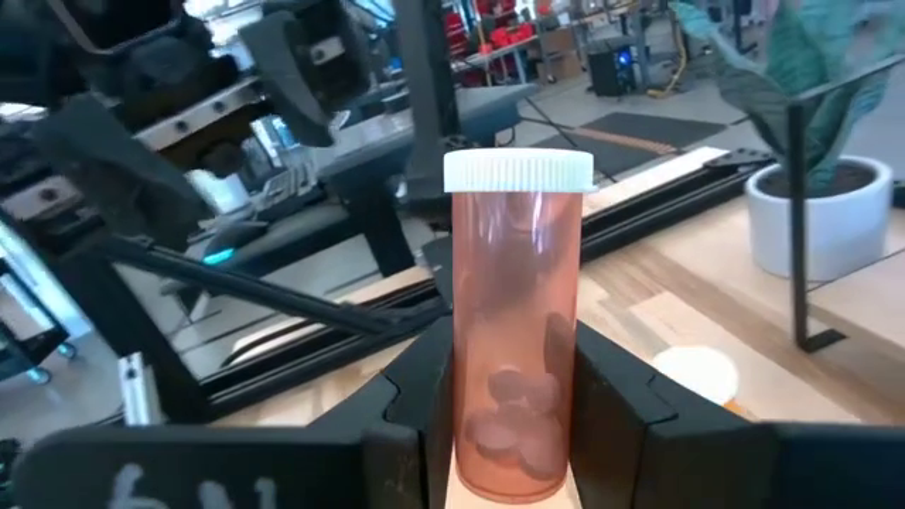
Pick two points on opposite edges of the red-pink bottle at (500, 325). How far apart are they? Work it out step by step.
Real size ≈ 2.2 cm
Opposite edges: (453, 325), (576, 325)
Size in the image = 576 - 453 = 123 px
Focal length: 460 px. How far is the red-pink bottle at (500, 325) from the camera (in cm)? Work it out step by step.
Depth = focal length * real size / size in the image = 460 * 2.2 / 123 = 8.2 cm
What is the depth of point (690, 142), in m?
3.032
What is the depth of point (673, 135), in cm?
326.7
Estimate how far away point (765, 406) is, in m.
0.299
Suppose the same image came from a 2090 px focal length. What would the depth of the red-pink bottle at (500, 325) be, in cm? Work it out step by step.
Depth = focal length * real size / size in the image = 2090 * 2.2 / 123 = 37.4 cm
